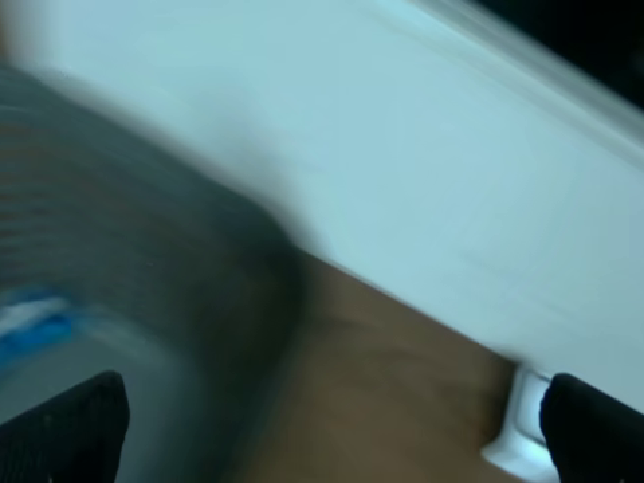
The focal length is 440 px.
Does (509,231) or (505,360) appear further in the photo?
(505,360)

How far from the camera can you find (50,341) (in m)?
0.436

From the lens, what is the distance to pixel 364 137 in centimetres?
49.8

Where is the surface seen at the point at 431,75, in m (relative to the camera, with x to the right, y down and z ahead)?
(0.106, -0.161, 0.419)

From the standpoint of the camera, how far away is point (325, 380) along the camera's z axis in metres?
0.542

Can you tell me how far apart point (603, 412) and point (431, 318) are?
1.953ft

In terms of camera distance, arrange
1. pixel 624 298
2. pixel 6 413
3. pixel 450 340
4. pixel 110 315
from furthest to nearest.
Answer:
pixel 450 340
pixel 624 298
pixel 110 315
pixel 6 413

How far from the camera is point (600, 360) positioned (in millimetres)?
588

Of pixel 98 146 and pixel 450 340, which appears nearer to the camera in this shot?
pixel 98 146

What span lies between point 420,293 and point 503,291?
0.391 feet

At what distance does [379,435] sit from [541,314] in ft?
0.880

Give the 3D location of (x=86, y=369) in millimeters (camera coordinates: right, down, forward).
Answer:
(-240, 131, 446)

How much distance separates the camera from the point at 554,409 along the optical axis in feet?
0.294

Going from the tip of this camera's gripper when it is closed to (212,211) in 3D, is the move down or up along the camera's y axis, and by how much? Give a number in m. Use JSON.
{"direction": "up", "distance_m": 0.058}

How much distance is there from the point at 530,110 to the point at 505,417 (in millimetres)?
425

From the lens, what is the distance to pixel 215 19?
43.4 centimetres

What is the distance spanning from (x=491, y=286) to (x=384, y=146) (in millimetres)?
243

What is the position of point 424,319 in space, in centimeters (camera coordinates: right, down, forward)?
(15.3, 11.7, 64.6)

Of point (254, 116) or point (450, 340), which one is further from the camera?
point (450, 340)

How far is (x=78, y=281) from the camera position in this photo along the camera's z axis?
1.440 ft

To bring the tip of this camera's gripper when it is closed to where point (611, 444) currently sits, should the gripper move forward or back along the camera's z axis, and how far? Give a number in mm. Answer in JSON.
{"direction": "back", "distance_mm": 23}

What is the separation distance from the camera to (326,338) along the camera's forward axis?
574mm

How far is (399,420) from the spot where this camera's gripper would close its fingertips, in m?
0.500

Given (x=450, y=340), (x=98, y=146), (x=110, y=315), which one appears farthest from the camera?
(x=450, y=340)

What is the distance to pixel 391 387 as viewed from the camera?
22.38 inches

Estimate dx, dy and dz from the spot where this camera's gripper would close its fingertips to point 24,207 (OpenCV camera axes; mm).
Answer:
(-245, -62, 266)

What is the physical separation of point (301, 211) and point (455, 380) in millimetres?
323
